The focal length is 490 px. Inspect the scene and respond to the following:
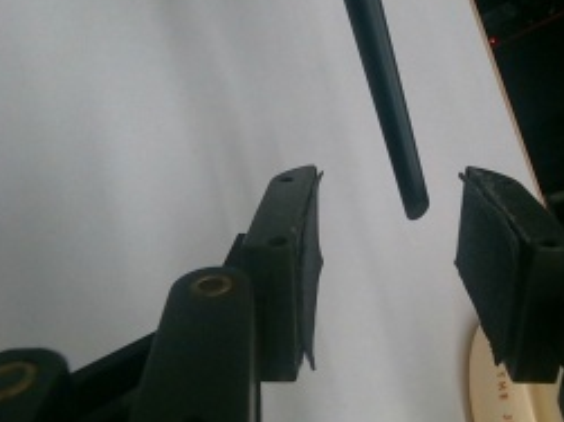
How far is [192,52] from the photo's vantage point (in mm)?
163

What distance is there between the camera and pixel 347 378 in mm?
167

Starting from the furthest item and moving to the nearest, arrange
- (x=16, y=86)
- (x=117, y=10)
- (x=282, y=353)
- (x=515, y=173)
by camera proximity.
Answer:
1. (x=515, y=173)
2. (x=117, y=10)
3. (x=16, y=86)
4. (x=282, y=353)

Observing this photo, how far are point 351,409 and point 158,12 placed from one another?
143mm

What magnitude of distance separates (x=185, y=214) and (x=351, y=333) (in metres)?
0.075

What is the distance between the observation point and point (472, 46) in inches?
15.47

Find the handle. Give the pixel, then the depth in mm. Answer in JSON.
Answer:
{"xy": [378, 52], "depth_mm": 90}

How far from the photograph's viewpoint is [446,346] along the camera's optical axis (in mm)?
216

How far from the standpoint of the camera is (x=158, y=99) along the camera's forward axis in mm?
148

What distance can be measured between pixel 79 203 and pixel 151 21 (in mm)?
66

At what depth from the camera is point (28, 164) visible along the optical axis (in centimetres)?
11.8

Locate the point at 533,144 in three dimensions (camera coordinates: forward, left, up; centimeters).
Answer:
(159.5, -87.7, 23.2)

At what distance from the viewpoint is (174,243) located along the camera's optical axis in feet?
0.451

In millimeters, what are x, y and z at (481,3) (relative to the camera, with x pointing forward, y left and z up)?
(1671, -725, 759)

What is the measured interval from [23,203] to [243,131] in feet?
0.241

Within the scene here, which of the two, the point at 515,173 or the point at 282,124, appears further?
the point at 515,173

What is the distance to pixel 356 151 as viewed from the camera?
0.703 ft

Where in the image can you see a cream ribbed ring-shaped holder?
(504,409)

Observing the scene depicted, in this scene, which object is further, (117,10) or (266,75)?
(266,75)
